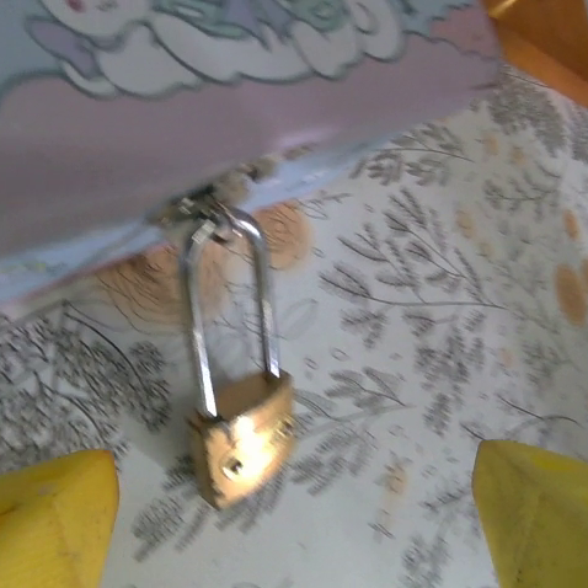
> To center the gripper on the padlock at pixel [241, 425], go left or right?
Should be left.
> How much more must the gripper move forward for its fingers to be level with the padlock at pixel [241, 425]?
Roughly 0.020 meters ahead of the tips.
